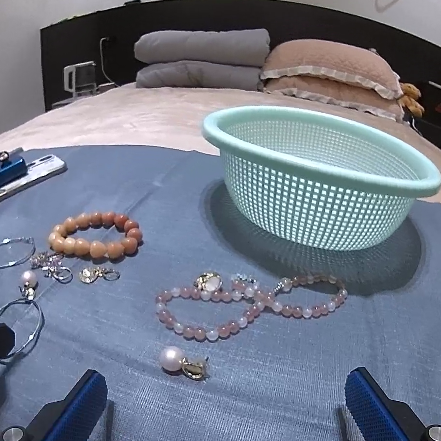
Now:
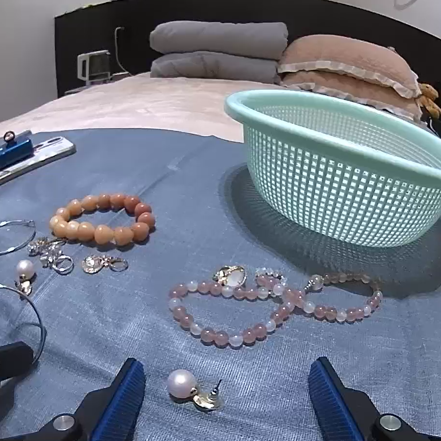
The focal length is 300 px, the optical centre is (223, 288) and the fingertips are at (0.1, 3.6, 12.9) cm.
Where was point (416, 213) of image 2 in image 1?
[382, 219]
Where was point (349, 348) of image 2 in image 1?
[315, 339]
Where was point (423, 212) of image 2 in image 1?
[388, 216]
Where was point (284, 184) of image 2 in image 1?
[259, 200]
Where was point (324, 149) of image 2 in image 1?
[295, 170]
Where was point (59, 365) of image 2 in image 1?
[61, 359]
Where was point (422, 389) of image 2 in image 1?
[381, 375]
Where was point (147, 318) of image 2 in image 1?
[137, 319]
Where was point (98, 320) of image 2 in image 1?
[94, 321]
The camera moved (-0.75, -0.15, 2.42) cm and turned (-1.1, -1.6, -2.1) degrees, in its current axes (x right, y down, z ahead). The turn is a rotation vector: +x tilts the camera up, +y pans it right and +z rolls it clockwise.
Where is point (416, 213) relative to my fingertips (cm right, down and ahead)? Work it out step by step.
Same point in image 1: (382, 219)
Lens distortion: too large to triangulate
Depth by eye ≈ 15.0 cm
Right of the camera ≈ 11.8 cm
Down from the camera ≈ -4.5 cm
From the fingertips = (right, down, depth) - fingertips = (11.8, -4.5, 15.0) - (0.1, 3.6, 12.9) = (11.7, -8.1, 2.1) cm
If I closed now, would that point be between the fingertips? no
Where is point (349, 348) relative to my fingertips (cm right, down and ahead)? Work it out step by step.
Same point in image 1: (315, 339)
Lens distortion: too large to triangulate
Depth by eye ≈ 13.2 cm
Right of the camera ≈ 6.0 cm
Down from the camera ≈ 2.9 cm
From the fingertips = (right, down, depth) - fingertips = (6.0, 2.9, 13.2) - (0.1, 3.6, 12.9) = (5.9, -0.7, 0.3) cm
If I closed now, would that point be between the fingertips? no
